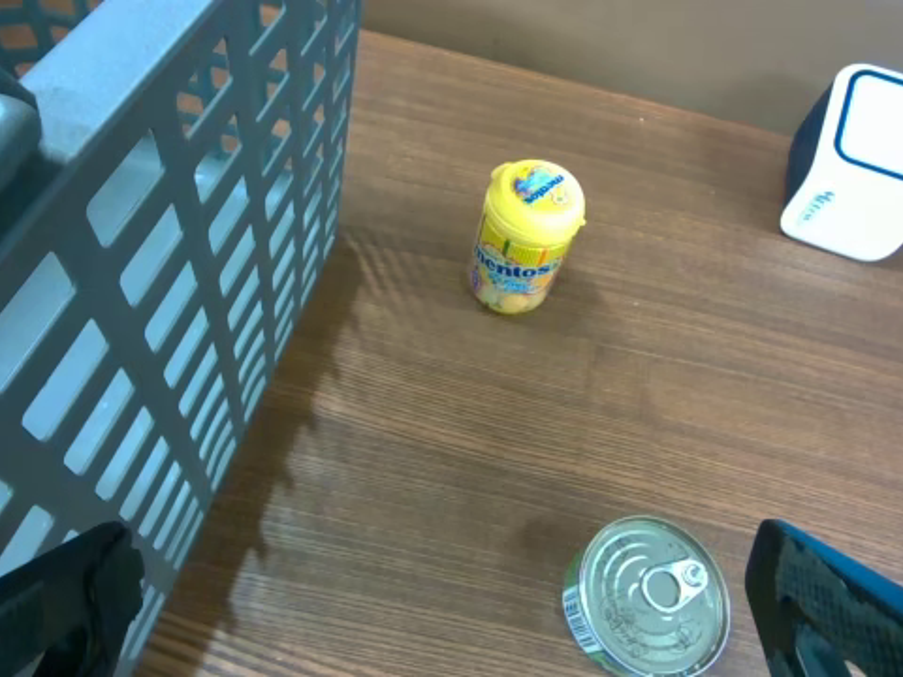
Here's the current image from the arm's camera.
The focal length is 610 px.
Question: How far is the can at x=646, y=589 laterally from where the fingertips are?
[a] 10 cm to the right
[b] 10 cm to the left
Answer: [a] 10 cm to the right

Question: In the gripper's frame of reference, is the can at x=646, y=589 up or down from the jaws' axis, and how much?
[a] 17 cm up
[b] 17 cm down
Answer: [b] 17 cm down

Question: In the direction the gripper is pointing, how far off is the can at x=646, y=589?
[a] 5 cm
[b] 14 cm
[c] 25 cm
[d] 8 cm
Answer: [b] 14 cm

